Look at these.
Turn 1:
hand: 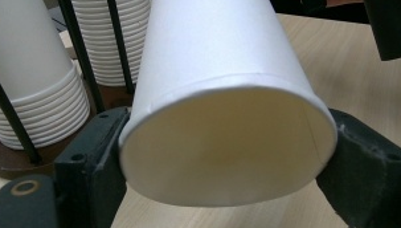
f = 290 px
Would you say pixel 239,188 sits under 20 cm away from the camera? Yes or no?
yes
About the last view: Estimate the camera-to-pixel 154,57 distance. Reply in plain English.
About 7.6 cm from the camera.
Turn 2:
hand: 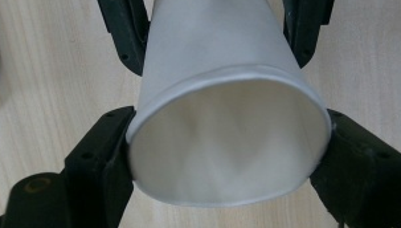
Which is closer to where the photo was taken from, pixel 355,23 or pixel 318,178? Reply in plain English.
Pixel 318,178 is closer to the camera.
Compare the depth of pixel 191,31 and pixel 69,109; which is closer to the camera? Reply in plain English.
The nearer one is pixel 191,31.
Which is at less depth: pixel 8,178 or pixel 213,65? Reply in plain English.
Pixel 213,65 is nearer.
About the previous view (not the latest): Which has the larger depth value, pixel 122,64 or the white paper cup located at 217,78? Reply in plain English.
Farther: pixel 122,64
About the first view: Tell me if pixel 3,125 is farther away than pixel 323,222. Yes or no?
yes
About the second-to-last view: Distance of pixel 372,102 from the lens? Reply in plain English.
26.3 cm, roughly.
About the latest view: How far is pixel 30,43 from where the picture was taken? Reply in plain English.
It's roughly 20.4 cm from the lens.
